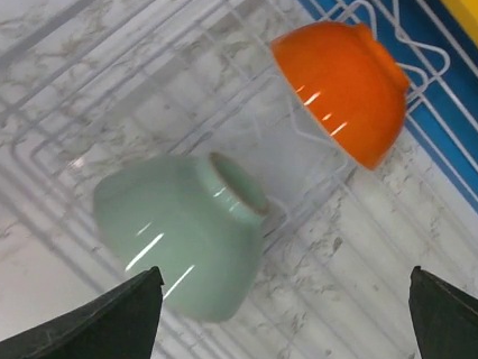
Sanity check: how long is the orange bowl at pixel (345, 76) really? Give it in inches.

4 inches

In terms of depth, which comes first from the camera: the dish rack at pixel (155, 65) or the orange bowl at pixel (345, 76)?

the orange bowl

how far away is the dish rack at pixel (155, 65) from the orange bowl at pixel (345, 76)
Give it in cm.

17 centimeters

